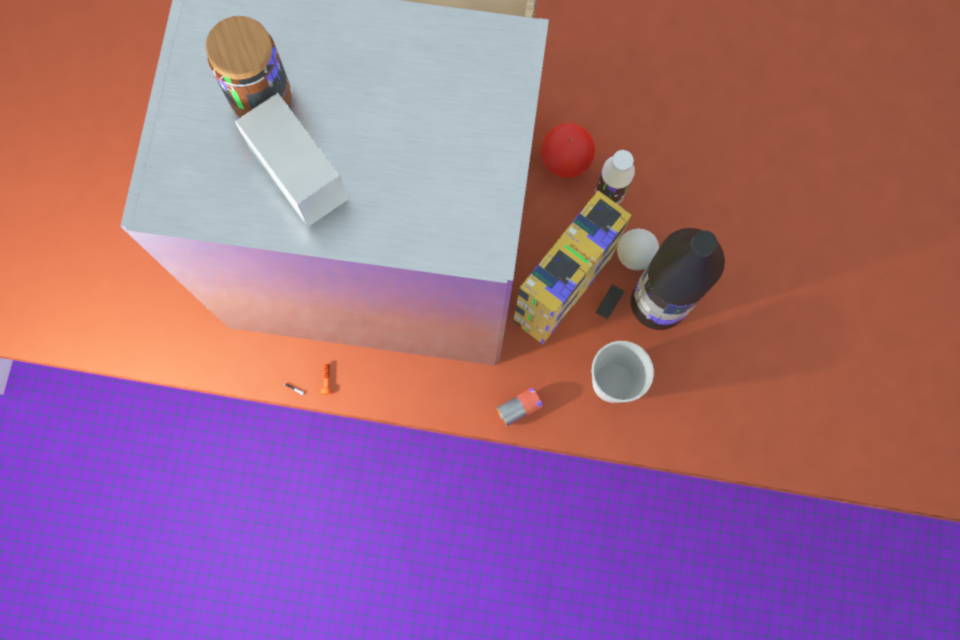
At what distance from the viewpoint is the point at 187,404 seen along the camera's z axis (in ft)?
7.063

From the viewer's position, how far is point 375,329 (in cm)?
140.0

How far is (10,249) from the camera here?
1.569 m

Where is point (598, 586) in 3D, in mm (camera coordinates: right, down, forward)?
(242, 545, 2080)

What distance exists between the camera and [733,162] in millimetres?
1617

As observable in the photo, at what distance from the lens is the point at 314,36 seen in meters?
1.130

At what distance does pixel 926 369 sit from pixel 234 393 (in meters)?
1.047

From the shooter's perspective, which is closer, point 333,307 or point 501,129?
point 501,129

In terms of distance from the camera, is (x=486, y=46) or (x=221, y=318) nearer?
(x=486, y=46)

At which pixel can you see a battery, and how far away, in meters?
(519,407), 1.491 meters

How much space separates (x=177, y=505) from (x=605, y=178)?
1170 millimetres

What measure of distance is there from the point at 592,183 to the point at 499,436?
1.399 feet

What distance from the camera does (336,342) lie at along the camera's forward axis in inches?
60.46

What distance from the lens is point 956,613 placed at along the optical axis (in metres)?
2.077

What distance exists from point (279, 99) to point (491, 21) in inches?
10.37

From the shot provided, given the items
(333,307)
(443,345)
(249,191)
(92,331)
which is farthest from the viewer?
(92,331)

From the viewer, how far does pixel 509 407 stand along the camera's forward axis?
149.2cm

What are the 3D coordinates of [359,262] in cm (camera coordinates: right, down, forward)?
(-12.7, -6.1, 107.2)

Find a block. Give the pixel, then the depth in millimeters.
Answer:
[609, 301], 1549 millimeters
